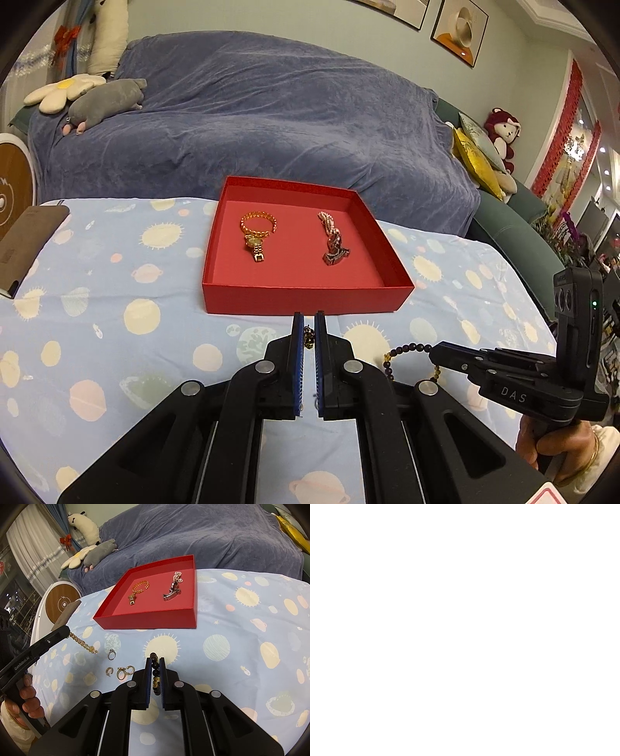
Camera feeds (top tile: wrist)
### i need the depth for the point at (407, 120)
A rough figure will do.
about 117 centimeters

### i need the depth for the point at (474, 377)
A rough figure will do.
about 13 centimeters

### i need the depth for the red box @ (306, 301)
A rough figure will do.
about 25 centimeters

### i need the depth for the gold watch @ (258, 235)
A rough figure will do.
about 35 centimeters

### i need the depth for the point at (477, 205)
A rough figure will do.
about 105 centimeters

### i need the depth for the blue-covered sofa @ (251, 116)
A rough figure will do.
about 88 centimeters

